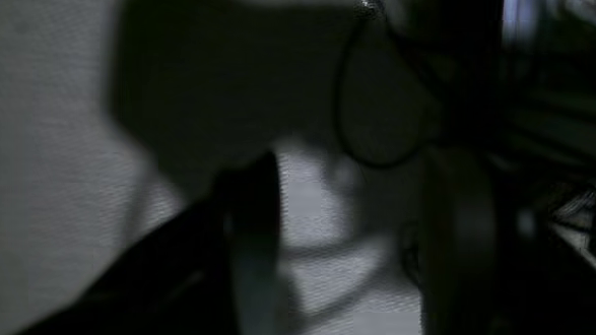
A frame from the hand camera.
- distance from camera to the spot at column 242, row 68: 73.9 cm
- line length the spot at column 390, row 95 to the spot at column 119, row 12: 35.7 cm
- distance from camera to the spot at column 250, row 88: 74.2 cm
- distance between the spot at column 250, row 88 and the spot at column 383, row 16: 19.2 cm
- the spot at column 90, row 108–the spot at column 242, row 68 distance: 21.1 cm
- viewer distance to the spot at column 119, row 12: 75.1 cm
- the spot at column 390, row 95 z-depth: 71.3 cm
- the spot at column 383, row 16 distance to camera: 69.7 cm
